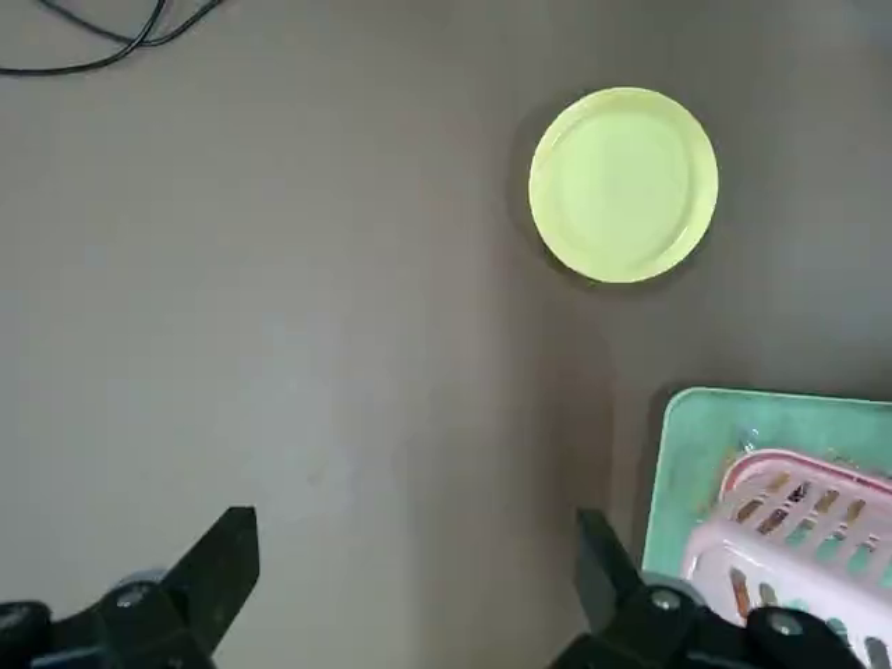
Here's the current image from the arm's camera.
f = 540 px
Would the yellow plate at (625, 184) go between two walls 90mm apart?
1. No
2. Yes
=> 1
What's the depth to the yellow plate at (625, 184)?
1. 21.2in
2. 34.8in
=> 1
